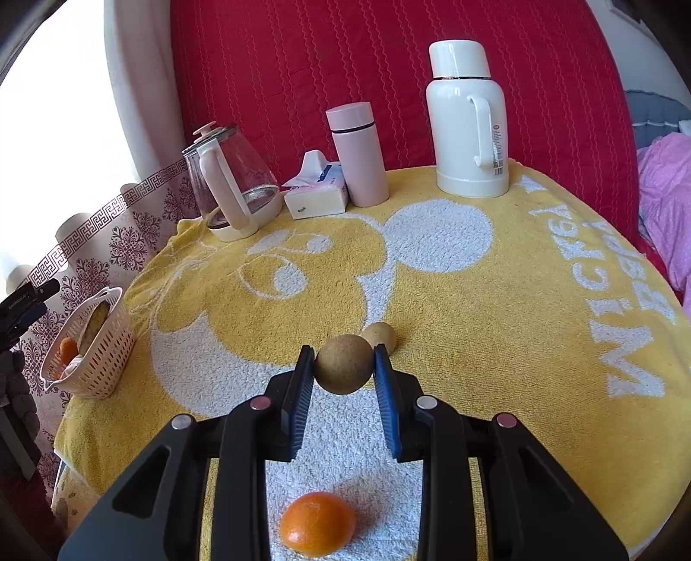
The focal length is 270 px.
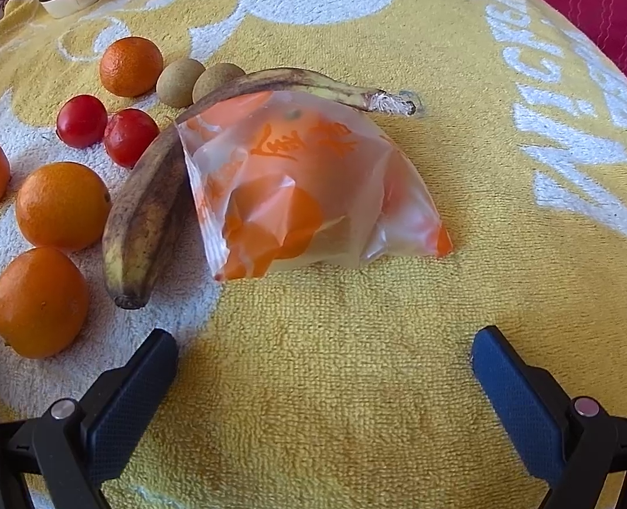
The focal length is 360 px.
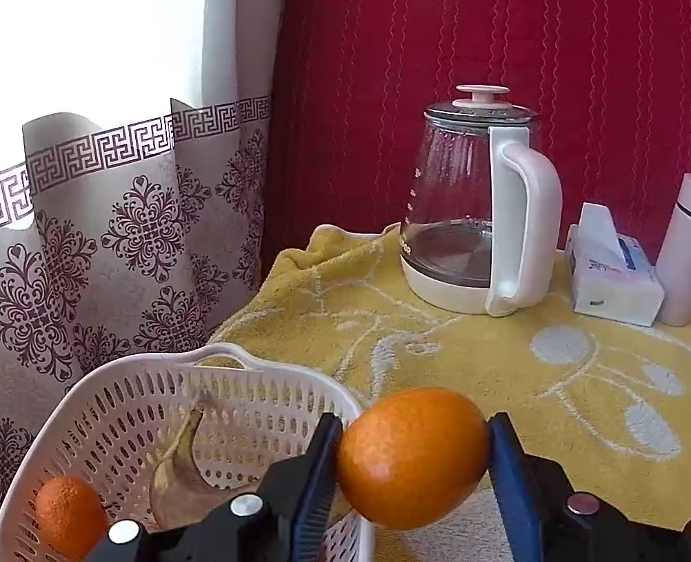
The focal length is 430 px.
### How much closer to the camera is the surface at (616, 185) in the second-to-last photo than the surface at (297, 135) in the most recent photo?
0.739 m.

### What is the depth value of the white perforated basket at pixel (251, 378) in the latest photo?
Roughly 0.219 m.

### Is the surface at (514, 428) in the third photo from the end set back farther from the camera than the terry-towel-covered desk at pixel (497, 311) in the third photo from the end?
No.

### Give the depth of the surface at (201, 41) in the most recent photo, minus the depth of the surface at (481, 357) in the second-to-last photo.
0.472 m.

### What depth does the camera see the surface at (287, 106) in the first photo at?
Roughly 0.682 m.

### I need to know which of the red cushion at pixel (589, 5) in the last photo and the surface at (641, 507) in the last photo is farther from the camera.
The red cushion at pixel (589, 5) in the last photo.

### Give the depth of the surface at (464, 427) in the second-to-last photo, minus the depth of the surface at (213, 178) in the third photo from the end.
-0.215 m.

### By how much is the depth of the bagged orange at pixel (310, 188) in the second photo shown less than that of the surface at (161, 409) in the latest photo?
0.140 m.

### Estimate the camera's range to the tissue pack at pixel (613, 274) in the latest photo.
Roughly 0.350 m.

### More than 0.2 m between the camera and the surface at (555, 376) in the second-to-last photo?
No.

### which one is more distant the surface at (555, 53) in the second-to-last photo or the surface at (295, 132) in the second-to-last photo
The surface at (555, 53) in the second-to-last photo.

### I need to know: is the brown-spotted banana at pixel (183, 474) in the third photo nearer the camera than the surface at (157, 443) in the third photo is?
Yes.

